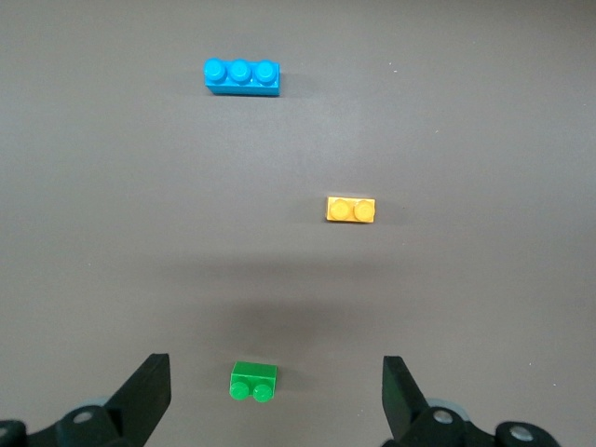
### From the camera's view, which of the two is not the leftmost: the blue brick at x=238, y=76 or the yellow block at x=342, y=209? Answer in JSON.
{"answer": "the yellow block"}

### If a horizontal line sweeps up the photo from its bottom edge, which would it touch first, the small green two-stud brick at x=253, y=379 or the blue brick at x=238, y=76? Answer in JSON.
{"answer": "the small green two-stud brick"}

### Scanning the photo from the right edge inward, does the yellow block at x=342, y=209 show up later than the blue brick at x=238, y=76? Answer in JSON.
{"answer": "no"}

